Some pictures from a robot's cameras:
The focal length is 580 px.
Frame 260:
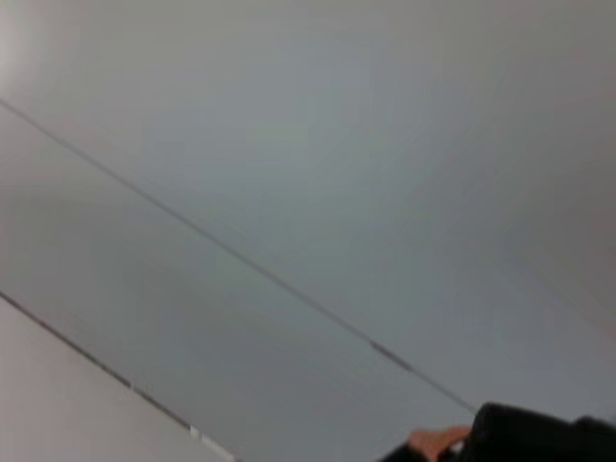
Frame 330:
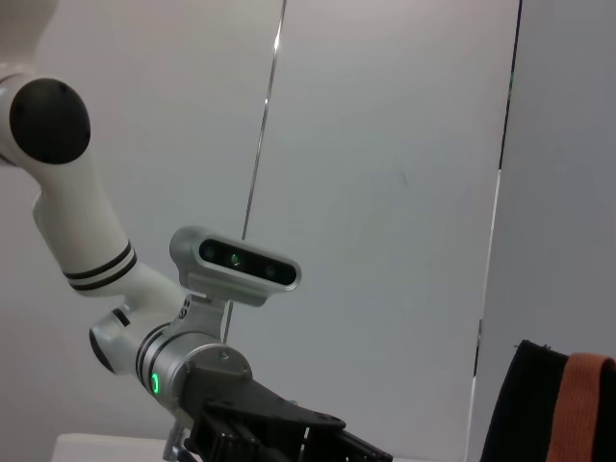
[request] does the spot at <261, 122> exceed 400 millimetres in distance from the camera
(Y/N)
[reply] Y
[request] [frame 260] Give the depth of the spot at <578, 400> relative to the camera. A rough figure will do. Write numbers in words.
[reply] Six hundred sixteen millimetres
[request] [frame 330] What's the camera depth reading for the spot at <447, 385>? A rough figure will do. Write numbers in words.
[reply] Nine hundred thirty-three millimetres
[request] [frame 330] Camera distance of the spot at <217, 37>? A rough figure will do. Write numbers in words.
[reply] Eight hundred fifty-three millimetres
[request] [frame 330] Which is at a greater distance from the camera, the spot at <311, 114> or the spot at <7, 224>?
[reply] The spot at <311, 114>
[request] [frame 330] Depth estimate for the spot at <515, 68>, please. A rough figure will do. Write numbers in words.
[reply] Nine hundred ninety-three millimetres
